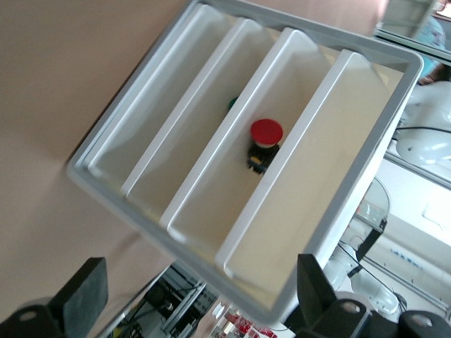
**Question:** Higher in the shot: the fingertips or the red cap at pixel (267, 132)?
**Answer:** the red cap at pixel (267, 132)

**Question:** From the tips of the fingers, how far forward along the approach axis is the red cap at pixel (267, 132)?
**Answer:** approximately 23.1 centimetres

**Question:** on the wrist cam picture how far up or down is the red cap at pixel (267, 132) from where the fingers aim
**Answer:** 5.2 centimetres up

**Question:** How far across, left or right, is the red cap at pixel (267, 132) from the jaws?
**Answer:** 6.1 centimetres right

